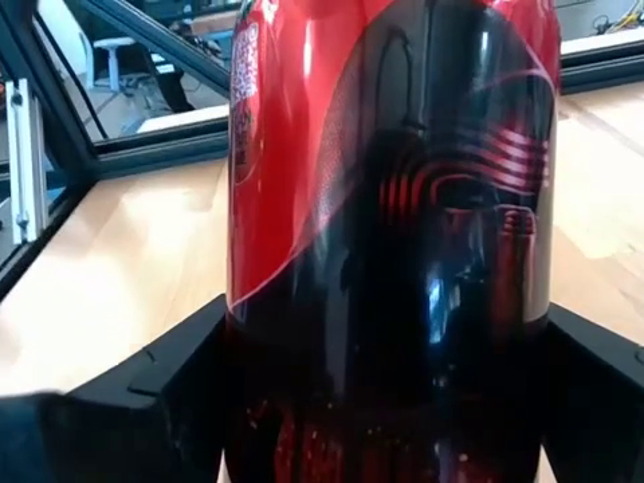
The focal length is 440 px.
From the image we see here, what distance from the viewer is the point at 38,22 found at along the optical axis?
16.07 inches

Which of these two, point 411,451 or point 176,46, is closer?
point 411,451

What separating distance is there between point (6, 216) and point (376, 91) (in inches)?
18.38

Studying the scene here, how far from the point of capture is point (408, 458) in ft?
0.225

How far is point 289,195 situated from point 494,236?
0.034 metres

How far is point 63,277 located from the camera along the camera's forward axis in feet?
1.069

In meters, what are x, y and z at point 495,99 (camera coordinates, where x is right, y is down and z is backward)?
(0.027, -0.022, -0.068)

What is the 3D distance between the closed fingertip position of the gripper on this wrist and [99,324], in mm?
224

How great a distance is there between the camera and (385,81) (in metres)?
0.067

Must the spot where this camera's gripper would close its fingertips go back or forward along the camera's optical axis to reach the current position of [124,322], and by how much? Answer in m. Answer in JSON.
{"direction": "forward", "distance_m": 0.160}

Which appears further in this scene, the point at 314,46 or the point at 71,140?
the point at 71,140

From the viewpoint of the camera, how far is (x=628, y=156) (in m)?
0.328

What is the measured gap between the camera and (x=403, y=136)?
0.221 ft

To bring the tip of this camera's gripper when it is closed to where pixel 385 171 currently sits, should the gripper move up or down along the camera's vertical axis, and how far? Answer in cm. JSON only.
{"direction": "up", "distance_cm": 3.0}

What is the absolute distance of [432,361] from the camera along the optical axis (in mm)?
68

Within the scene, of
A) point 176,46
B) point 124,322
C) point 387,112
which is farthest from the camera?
point 176,46

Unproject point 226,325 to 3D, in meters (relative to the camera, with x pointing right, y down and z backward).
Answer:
(-0.019, 0.017, -0.087)

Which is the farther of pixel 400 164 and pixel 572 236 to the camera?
pixel 572 236

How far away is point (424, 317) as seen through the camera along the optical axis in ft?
0.224

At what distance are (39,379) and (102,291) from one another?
7.2 cm

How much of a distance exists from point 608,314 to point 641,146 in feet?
0.664

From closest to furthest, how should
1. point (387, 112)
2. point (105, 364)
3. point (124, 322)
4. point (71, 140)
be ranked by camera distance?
1. point (387, 112)
2. point (105, 364)
3. point (124, 322)
4. point (71, 140)

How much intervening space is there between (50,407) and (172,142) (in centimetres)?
46.5

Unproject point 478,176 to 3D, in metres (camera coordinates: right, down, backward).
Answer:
(0.024, -0.010, -0.068)

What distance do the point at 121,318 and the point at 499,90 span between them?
26.4 cm

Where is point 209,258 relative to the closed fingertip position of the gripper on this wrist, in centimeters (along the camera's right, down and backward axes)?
(-9.2, -0.7, -20.2)

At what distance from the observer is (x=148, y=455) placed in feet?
0.200
